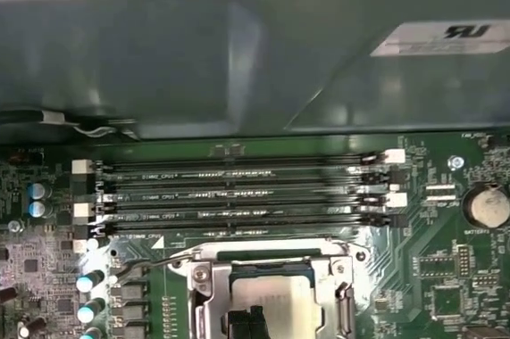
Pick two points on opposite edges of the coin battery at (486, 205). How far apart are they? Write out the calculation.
Physical span ≈ 2.3 cm
Edges: (486, 182), (486, 228)
Apparent span = 228 − 182 = 46 px
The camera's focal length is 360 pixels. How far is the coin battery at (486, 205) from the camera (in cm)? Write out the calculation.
Depth = focal length × physical span ÷ apparent span = 360 × 2.3 ÷ 46 = 18.0 cm
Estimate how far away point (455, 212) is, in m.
0.183
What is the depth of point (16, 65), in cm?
8.8
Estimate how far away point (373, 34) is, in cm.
7.1
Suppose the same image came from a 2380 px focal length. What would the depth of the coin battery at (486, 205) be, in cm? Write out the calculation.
Depth = focal length × physical span ÷ apparent span = 2380 × 2.3 ÷ 46 = 119.0 cm
